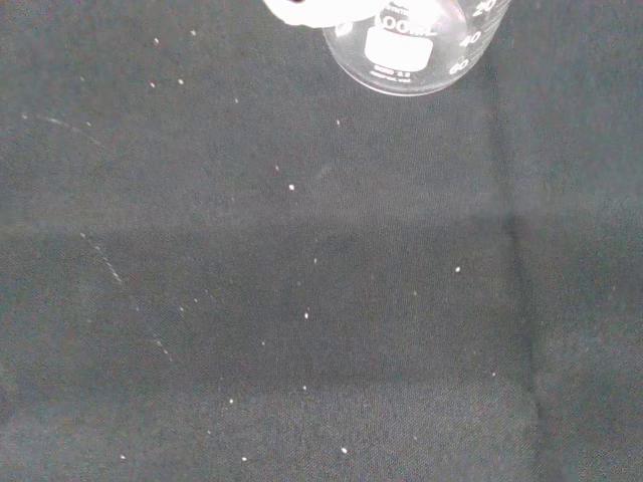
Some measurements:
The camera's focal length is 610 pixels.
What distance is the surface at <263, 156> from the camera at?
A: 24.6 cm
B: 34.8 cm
A
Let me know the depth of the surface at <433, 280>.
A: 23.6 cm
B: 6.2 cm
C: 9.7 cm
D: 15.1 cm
A
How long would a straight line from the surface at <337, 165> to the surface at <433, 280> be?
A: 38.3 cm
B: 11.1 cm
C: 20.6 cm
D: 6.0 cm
D
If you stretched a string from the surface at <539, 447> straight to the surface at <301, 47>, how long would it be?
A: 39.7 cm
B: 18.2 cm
B
